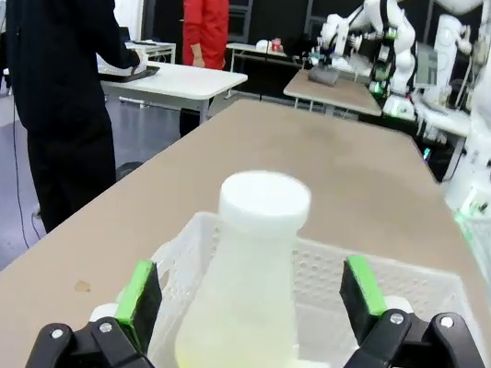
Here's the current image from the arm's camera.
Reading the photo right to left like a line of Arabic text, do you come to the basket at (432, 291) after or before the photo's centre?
before

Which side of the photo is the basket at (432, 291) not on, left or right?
left

